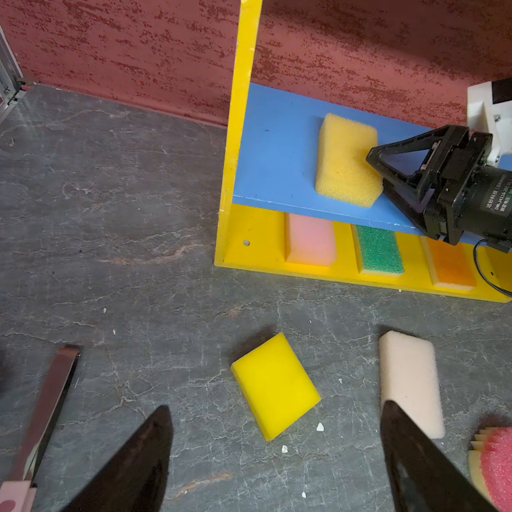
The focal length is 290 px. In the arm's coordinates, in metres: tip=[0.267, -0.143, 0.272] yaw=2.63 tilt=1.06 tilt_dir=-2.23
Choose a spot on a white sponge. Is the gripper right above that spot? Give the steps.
White sponge: at (408, 372)
Where the gripper would land: (214, 446)
Gap right in the image ~ 0.240 m
Gap up in the image ~ 0.074 m
Image right, in the arm's axes = (cos(yaw), sin(yaw)) = (cos(2.63), sin(2.63)) = (-0.872, 0.490)
Image up, in the arm's axes = (-sin(yaw), cos(yaw)) = (-0.490, -0.872)
Move = gap right * image right + gap up * image up = 0.240 * (-0.872, 0.490) + 0.074 * (-0.490, -0.872) = (-0.246, 0.053) m
Goal = tip + move = (0.267, -0.143) + (-0.246, 0.053) = (0.021, -0.090) m
Distance to move = sqrt((-0.246)**2 + 0.053**2) = 0.252 m
Lined up (within 0.02 m)? 0.252 >= 0.02, so no
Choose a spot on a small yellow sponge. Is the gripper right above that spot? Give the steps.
Small yellow sponge: at (349, 182)
Where the gripper would land: (214, 446)
Gap right in the image ~ 0.108 m
Gap up in the image ~ 0.220 m
Image right, in the arm's axes = (cos(yaw), sin(yaw)) = (cos(2.63), sin(2.63)) = (-0.872, 0.490)
Image up, in the arm's axes = (-sin(yaw), cos(yaw)) = (-0.490, -0.872)
Move = gap right * image right + gap up * image up = 0.108 * (-0.872, 0.490) + 0.220 * (-0.490, -0.872) = (-0.202, -0.139) m
Goal = tip + move = (0.267, -0.143) + (-0.202, -0.139) = (0.065, -0.282) m
Distance to move = sqrt((-0.202)**2 + (-0.139)**2) = 0.245 m
Lined up (within 0.02 m)? 0.245 >= 0.02, so no
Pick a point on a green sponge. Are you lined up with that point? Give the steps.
Green sponge: at (374, 242)
Where the gripper would land: (214, 446)
Gap right in the image ~ 0.224 m
Gap up in the image ~ 0.257 m
Image right, in the arm's axes = (cos(yaw), sin(yaw)) = (cos(2.63), sin(2.63)) = (-0.872, 0.490)
Image up, in the arm's axes = (-sin(yaw), cos(yaw)) = (-0.490, -0.872)
Move = gap right * image right + gap up * image up = 0.224 * (-0.872, 0.490) + 0.257 * (-0.490, -0.872) = (-0.321, -0.114) m
Goal = tip + move = (0.267, -0.143) + (-0.321, -0.114) = (-0.054, -0.257) m
Distance to move = sqrt((-0.321)**2 + (-0.114)**2) = 0.341 m
Lined up (within 0.02 m)? 0.341 >= 0.02, so no
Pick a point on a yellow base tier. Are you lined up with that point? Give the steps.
Yellow base tier: at (255, 240)
Where the gripper would land: (214, 446)
Gap right in the image ~ 0.035 m
Gap up in the image ~ 0.247 m
Image right, in the arm's axes = (cos(yaw), sin(yaw)) = (cos(2.63), sin(2.63)) = (-0.872, 0.490)
Image up, in the arm's axes = (-sin(yaw), cos(yaw)) = (-0.490, -0.872)
Move = gap right * image right + gap up * image up = 0.035 * (-0.872, 0.490) + 0.247 * (-0.490, -0.872) = (-0.152, -0.198) m
Goal = tip + move = (0.267, -0.143) + (-0.152, -0.198) = (0.115, -0.341) m
Distance to move = sqrt((-0.152)**2 + (-0.198)**2) = 0.250 m
Lined up (within 0.02 m)? 0.250 >= 0.02, so no
